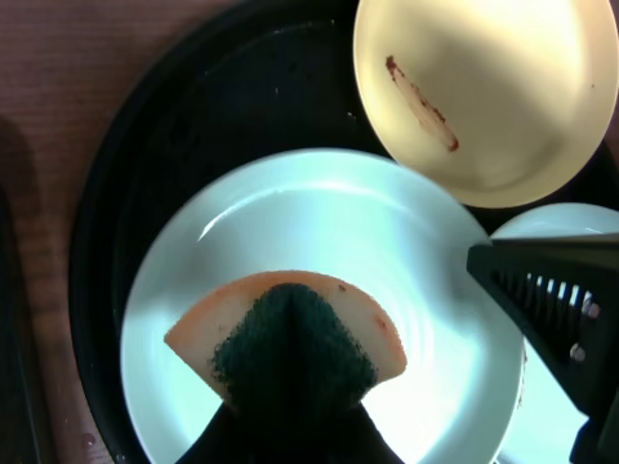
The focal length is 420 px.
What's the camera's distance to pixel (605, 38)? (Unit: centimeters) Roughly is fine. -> 29 centimeters.
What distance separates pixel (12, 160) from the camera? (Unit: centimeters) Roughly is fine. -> 21 centimeters.
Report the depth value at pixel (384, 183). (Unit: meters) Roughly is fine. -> 0.21 meters.
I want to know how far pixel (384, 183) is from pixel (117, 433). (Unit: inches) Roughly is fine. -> 7 inches.
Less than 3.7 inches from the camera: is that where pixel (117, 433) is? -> No.
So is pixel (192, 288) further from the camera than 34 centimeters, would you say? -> No.
